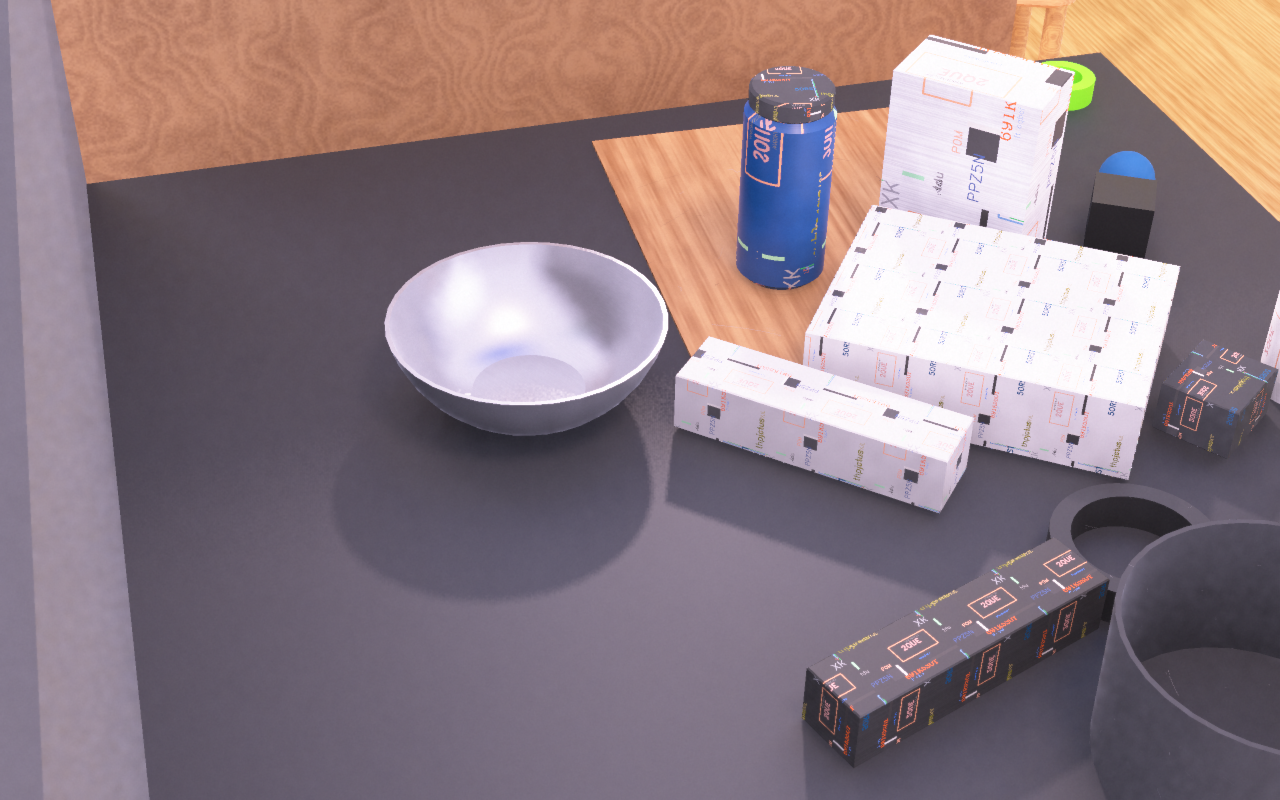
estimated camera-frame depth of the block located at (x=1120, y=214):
53 inches
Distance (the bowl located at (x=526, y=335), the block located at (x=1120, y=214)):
17 inches
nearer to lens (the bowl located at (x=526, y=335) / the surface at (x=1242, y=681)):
The surface at (x=1242, y=681)
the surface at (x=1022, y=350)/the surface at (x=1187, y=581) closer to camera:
The surface at (x=1187, y=581)
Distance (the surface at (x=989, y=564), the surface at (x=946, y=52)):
15 inches
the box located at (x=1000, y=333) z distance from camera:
46 inches
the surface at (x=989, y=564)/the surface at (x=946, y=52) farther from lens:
The surface at (x=946, y=52)
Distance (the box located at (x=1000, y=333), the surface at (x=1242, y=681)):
11 inches
